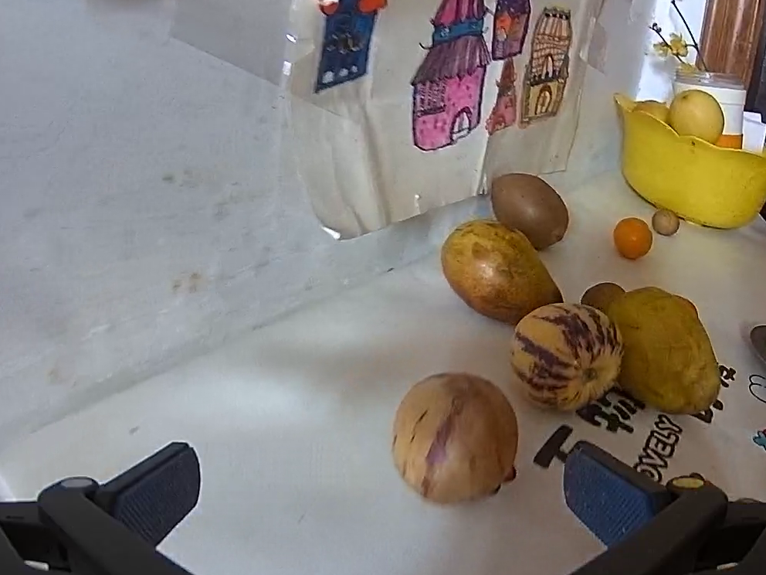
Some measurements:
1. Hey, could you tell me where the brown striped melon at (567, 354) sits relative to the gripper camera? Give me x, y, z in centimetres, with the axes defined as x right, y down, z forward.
8.1, 1.9, 24.0
